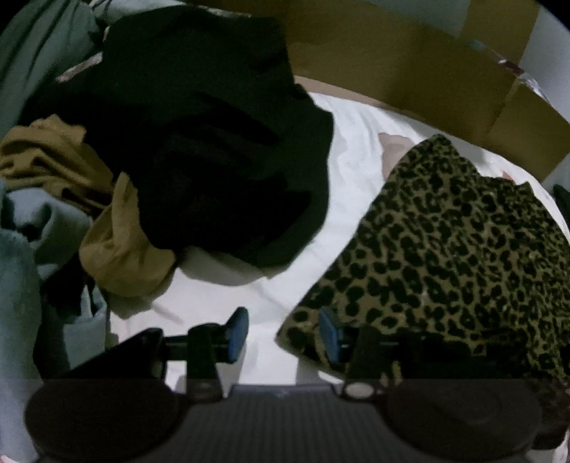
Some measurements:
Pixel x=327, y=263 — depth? 0.228 metres
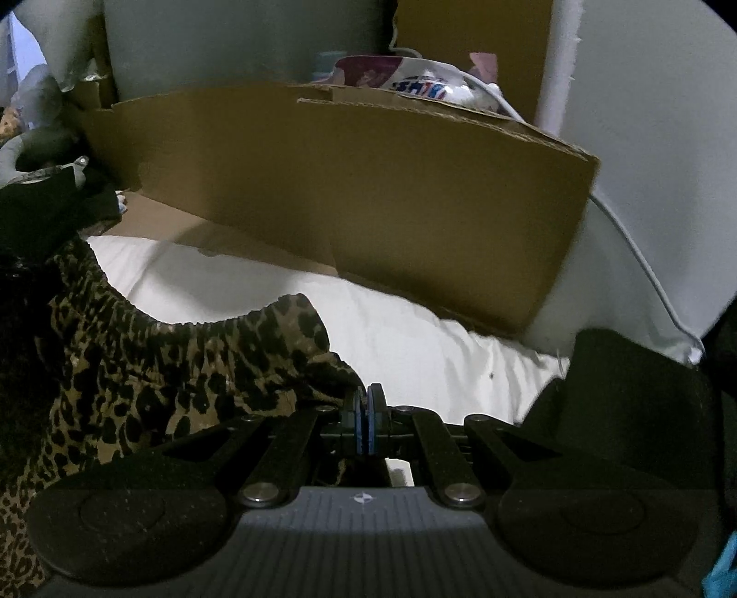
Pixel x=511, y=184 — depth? 0.215 metres
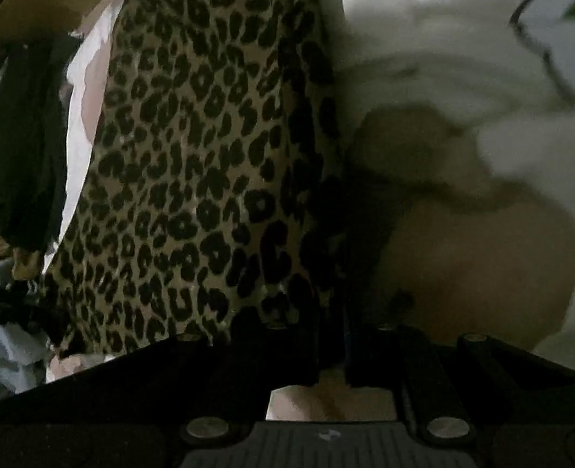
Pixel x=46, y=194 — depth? 0.587 metres
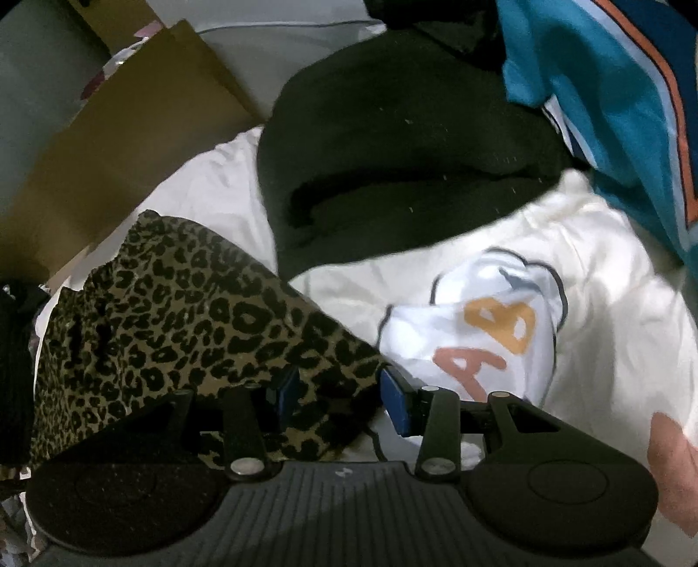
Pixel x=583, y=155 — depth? 0.170 metres
